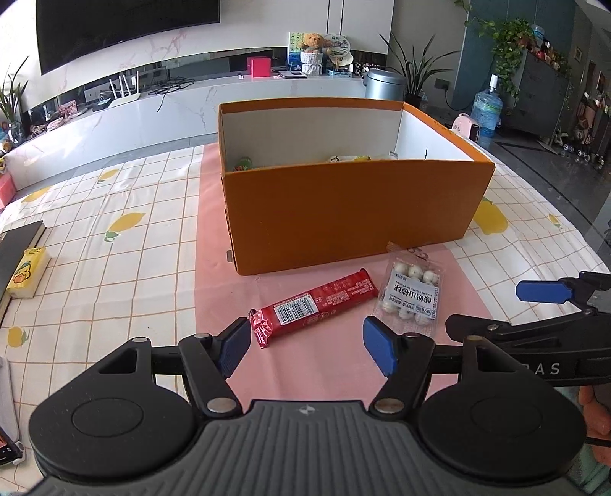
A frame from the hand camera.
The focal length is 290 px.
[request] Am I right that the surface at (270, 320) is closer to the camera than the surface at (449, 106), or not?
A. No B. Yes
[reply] B
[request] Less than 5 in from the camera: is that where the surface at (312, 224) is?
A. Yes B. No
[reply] B
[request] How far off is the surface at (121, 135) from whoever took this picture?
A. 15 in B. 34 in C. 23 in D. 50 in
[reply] D
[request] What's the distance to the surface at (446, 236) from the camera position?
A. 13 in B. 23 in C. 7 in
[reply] A
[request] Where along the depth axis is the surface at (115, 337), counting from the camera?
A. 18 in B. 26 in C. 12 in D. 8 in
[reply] D
